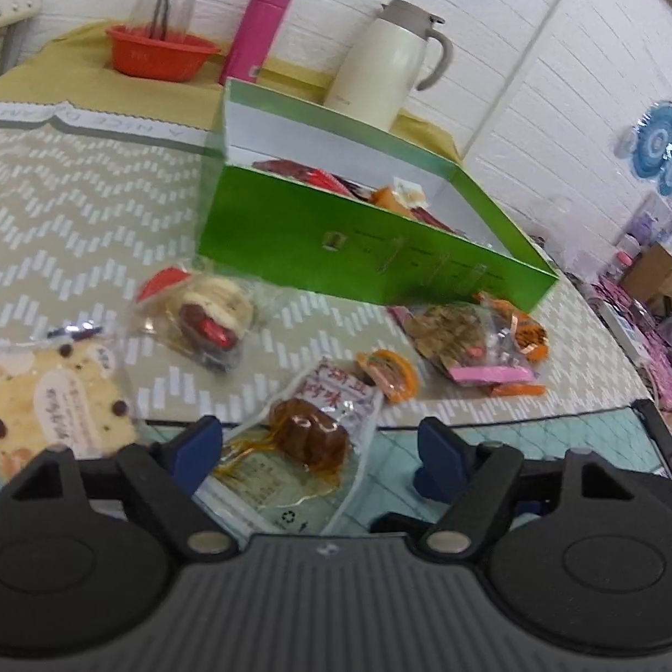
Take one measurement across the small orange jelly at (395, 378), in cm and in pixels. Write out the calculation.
Physical span ≈ 3.4 cm
Opposite edges: (371, 352), (412, 397)
Span in the image = √((412 − 371)² + (397 − 352)²) = 61 px
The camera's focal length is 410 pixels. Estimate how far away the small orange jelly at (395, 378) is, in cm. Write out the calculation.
Depth = focal length × physical span ÷ span in the image = 410 × 3.4 ÷ 61 = 22.9 cm
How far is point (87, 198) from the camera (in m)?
0.227
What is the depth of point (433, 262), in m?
0.261
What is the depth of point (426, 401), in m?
0.234
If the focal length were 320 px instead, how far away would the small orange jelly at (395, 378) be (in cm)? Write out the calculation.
Depth = focal length × physical span ÷ span in the image = 320 × 3.4 ÷ 61 = 17.8 cm
